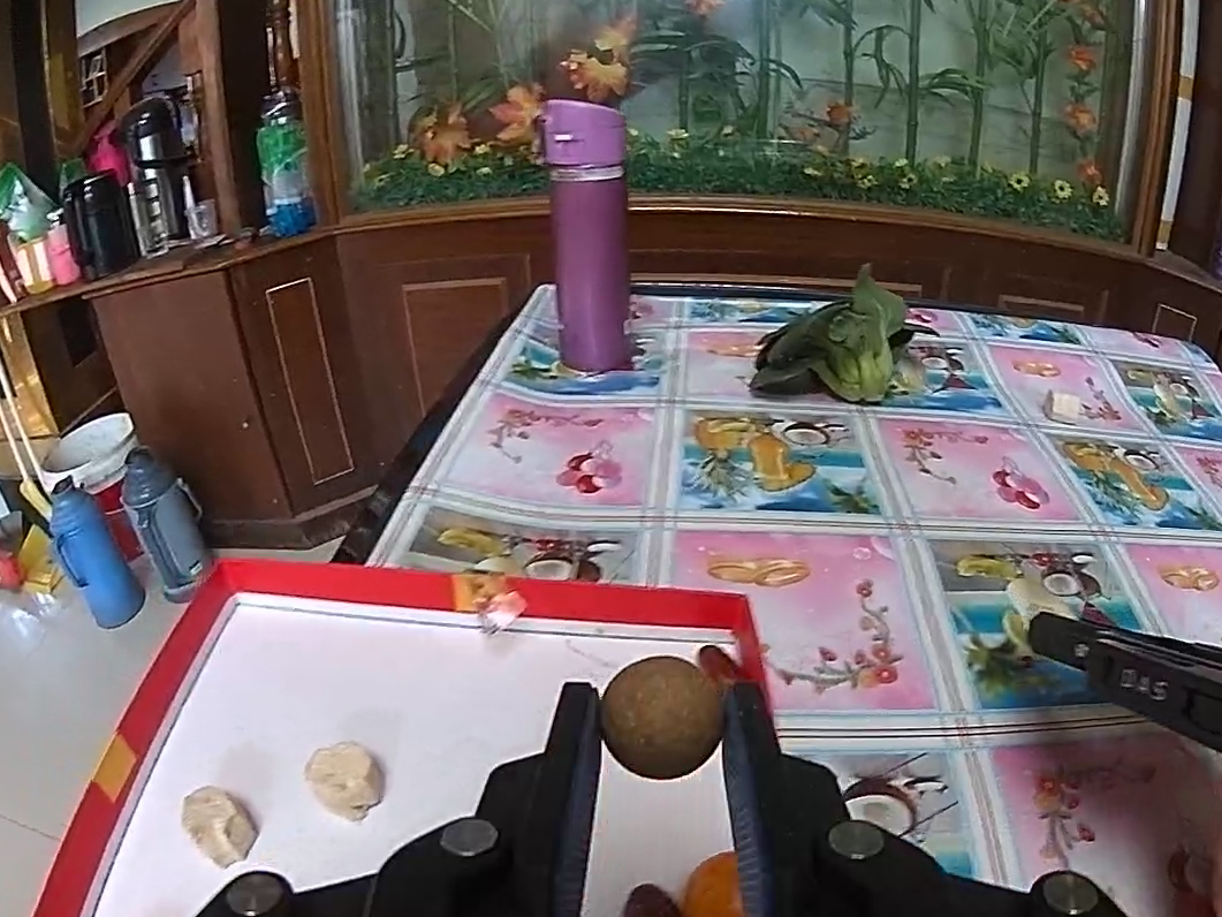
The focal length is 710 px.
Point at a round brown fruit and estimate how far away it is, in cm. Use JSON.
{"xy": [661, 720], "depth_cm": 10.9}
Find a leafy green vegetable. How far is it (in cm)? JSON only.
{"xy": [837, 346], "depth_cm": 50.9}
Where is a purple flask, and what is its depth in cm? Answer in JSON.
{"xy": [590, 236], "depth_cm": 51.8}
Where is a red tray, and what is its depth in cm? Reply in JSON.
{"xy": [388, 590], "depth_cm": 31.8}
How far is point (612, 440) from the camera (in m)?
0.490
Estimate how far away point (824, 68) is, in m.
1.178
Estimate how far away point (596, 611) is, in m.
0.324
